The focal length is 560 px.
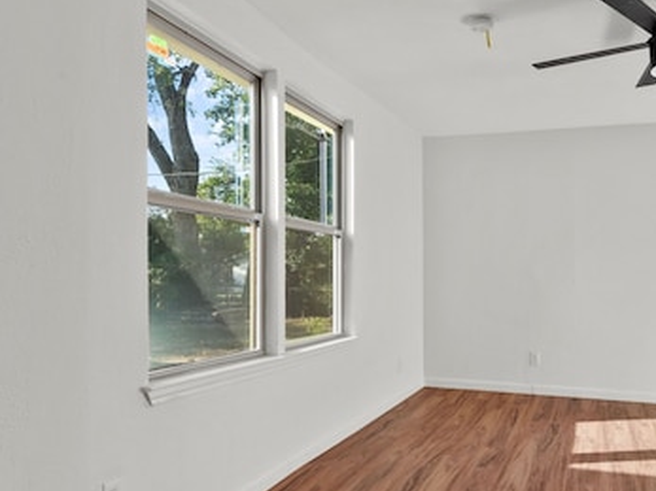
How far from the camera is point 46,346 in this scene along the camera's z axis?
187 centimetres

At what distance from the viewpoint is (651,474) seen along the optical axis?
2822mm

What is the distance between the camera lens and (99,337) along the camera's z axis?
6.69ft

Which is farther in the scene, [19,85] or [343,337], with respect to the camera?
[343,337]

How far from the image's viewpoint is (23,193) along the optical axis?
1836 mm

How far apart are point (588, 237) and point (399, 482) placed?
3.10 meters

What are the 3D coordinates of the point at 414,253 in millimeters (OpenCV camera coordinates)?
(838, 87, 5257)

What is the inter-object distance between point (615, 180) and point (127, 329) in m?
4.30

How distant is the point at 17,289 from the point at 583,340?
447cm

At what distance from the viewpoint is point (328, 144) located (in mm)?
4035

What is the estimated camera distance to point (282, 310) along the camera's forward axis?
123 inches

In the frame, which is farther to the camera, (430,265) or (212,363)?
(430,265)

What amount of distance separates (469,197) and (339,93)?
2.04 metres

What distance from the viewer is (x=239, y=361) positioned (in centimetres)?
288

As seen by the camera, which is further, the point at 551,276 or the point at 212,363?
the point at 551,276

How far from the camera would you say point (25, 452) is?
5.85ft

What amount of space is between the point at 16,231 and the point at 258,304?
4.72 ft

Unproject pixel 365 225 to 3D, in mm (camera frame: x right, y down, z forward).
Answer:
(303, -141, 4247)

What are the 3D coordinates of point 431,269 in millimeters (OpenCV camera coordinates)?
(1047, 240, 5482)

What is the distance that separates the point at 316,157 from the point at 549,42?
63.7 inches

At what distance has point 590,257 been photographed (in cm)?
482

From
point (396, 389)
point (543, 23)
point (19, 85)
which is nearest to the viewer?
point (19, 85)

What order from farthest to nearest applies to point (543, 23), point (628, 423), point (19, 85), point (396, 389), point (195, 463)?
point (396, 389)
point (628, 423)
point (543, 23)
point (195, 463)
point (19, 85)
